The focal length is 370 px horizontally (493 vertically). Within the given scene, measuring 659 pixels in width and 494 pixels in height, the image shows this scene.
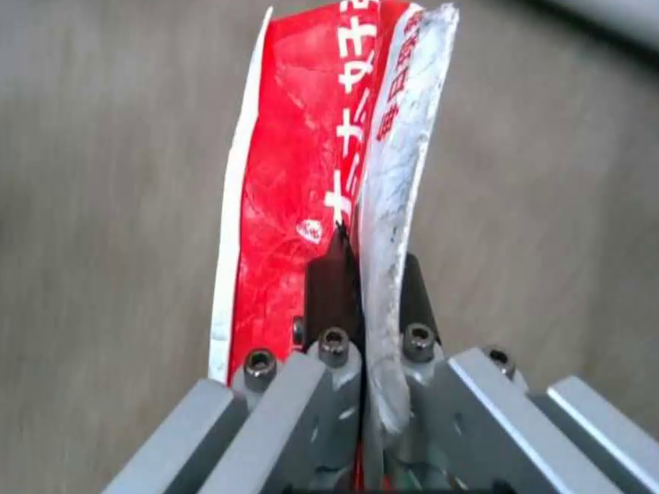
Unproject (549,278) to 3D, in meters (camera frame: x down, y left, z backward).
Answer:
(0.028, -0.264, -0.451)

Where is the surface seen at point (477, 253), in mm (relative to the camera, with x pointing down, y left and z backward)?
(6, -179, -453)

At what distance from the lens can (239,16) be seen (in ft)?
1.993

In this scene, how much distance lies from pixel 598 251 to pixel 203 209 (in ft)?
1.628

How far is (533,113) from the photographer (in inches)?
23.19

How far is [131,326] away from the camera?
358 millimetres

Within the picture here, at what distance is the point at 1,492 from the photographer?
0.936 feet

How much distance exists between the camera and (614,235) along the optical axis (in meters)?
0.496

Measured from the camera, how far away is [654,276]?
0.474m

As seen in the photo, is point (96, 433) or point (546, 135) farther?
point (546, 135)

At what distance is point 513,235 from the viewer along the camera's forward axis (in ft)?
1.555

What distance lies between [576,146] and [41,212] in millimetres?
719

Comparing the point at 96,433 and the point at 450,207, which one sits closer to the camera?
the point at 96,433

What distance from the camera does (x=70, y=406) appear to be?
1.045 feet

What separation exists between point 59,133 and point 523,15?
79.9cm

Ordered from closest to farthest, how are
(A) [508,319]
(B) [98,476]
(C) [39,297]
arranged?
(B) [98,476] → (C) [39,297] → (A) [508,319]

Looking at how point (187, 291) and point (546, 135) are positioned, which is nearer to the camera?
point (187, 291)

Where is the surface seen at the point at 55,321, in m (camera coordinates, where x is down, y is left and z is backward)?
(0.055, 0.268, -0.350)

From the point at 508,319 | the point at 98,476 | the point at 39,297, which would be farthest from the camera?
the point at 508,319

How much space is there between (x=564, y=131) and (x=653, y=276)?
0.199 metres

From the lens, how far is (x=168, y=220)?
1.367 ft

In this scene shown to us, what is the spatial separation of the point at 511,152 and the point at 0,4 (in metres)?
0.784

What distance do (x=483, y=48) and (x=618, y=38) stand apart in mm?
227
